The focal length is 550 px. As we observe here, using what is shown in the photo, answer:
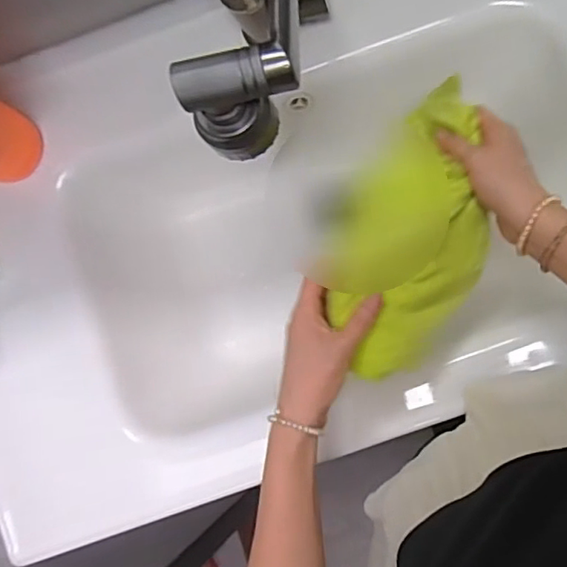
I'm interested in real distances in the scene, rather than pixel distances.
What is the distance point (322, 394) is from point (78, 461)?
0.342m

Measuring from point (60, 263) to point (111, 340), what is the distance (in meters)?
0.096

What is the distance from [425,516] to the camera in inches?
14.76

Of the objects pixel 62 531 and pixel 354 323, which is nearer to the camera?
pixel 354 323

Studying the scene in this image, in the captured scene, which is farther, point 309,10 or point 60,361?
point 60,361

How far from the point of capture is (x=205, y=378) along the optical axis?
62.7 cm

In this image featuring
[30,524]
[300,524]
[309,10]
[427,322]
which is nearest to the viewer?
[300,524]

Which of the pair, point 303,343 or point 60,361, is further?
point 60,361

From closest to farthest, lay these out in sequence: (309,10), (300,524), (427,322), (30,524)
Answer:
(300,524) → (427,322) → (309,10) → (30,524)

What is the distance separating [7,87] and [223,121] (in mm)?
363

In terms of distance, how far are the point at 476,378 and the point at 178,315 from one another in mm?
333

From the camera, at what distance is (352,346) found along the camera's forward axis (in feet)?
1.343

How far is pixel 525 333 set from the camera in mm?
479

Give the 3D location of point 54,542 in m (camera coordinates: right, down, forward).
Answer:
(-0.212, 0.251, 0.597)

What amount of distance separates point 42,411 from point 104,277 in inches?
5.78

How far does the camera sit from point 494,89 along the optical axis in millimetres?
594

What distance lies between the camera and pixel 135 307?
63.9cm

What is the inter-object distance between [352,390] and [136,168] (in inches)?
13.09

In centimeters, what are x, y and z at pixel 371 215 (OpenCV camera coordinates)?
(10.4, -7.8, 63.0)

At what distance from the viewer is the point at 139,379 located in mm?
616

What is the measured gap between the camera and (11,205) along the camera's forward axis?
619 mm

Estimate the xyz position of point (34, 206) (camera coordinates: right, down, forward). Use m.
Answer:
(-0.239, -0.077, 0.623)

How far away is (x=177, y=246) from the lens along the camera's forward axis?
0.653 meters
